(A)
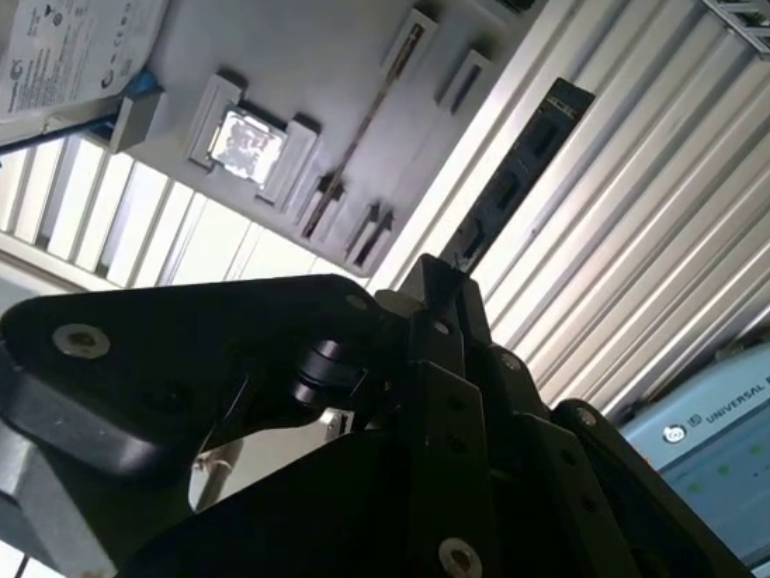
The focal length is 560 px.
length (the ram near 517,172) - 0.053 meters.
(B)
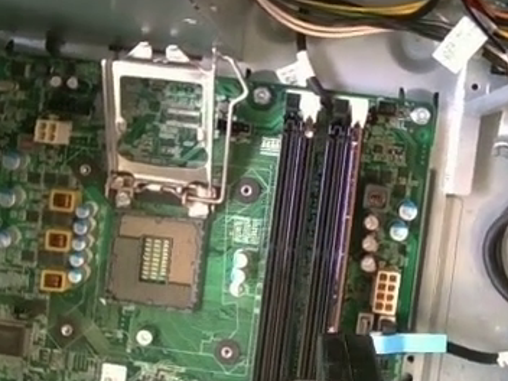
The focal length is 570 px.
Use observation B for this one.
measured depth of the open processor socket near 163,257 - 0.262 meters.
